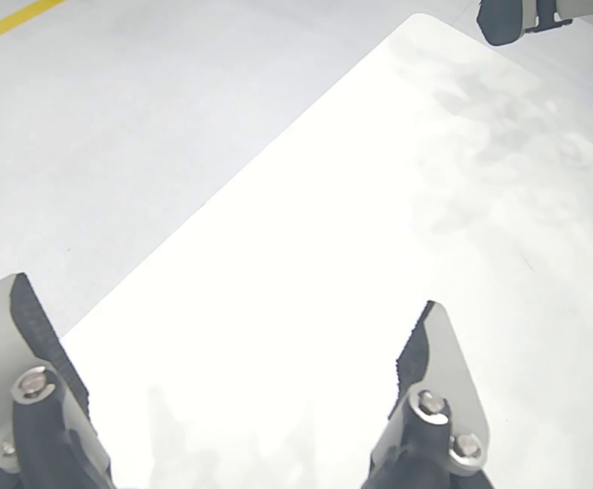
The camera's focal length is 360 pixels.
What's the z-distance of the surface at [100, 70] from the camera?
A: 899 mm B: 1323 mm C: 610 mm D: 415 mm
B
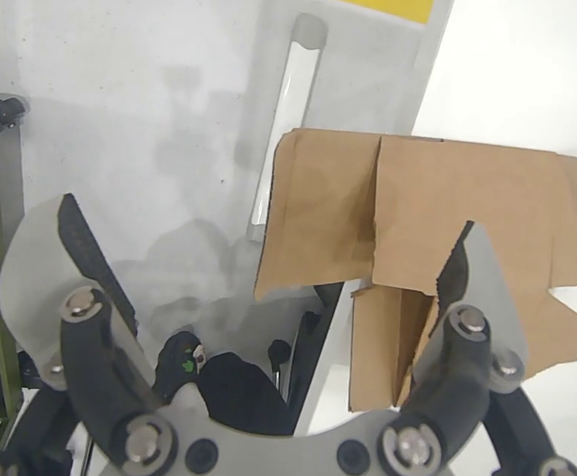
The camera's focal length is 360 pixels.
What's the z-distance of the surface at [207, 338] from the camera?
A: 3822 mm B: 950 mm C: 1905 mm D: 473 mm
B
